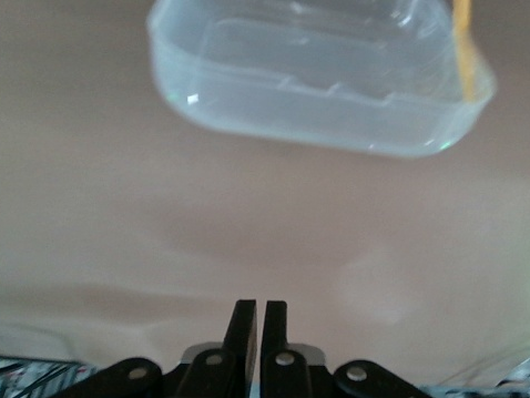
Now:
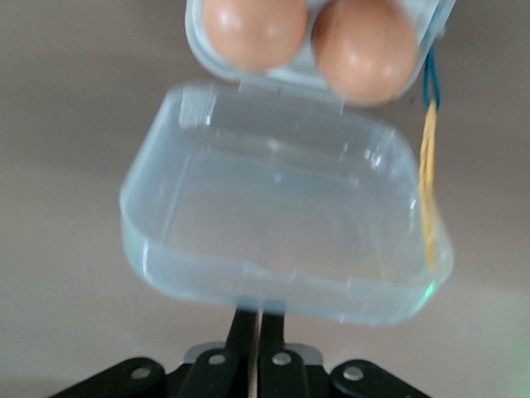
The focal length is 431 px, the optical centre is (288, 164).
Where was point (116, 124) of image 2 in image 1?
[132, 10]
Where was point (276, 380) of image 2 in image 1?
on the gripper
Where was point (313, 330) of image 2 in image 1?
[336, 230]
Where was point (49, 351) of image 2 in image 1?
[84, 261]
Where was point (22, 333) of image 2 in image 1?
[58, 242]
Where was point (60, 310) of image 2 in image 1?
[91, 218]
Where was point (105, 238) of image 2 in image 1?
[129, 140]
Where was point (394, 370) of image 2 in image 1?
[415, 270]
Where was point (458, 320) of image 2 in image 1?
[480, 215]
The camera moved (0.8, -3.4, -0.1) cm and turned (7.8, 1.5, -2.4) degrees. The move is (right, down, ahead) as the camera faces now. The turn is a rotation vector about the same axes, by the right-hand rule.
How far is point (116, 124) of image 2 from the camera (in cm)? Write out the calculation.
Match in image 1: (132, 10)
Lens distortion: small
With the camera's turn undone = (132, 10) rotated by (-7.8, -1.5, 2.4) degrees = (131, 66)
Disparity in y = 66 - 124 = -58 px
Pixels from centre = 66 - 164 = -98 px
Depth = (focal length × move down - pixels from centre × move ahead) / disparity = (431 × (-3.4) - (-98) × (-0.1)) / (-58) = (-1465.4 - 9.8) / (-58) = -1475.2 / (-58) = 25.4 cm
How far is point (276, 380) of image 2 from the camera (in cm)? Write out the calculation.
Match in image 1: it moves with the camera, so can't triangulate
Depth by eye ≈ 10.6 cm
